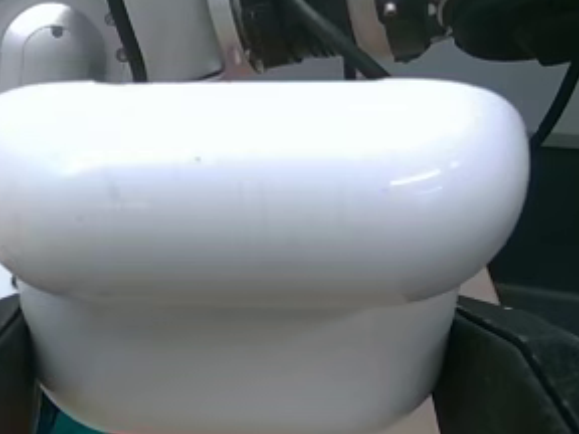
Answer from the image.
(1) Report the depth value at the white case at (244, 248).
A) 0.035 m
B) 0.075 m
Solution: B
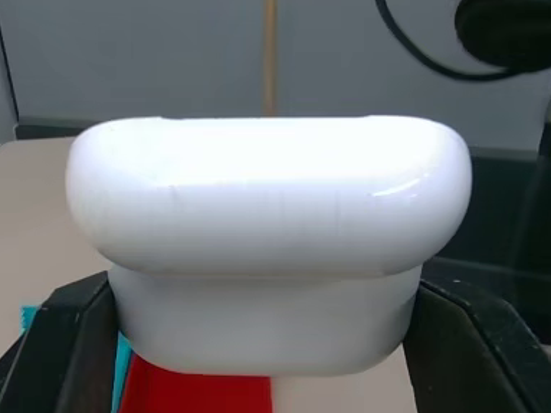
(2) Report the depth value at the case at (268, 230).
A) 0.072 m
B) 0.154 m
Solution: A
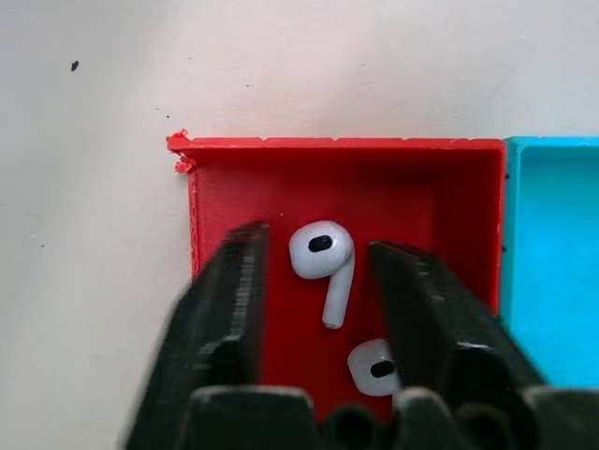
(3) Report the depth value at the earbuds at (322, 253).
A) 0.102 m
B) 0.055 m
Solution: A
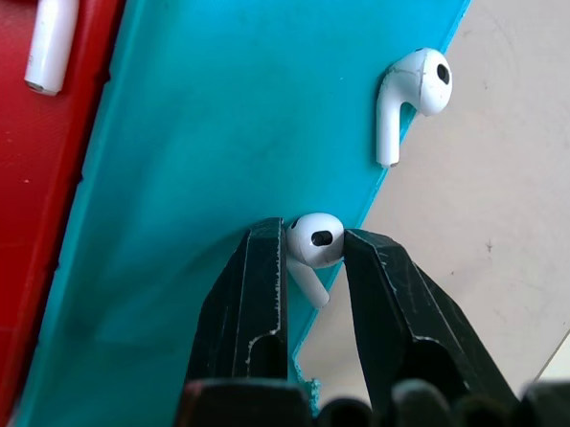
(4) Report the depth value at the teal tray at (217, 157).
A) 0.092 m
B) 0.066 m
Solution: A
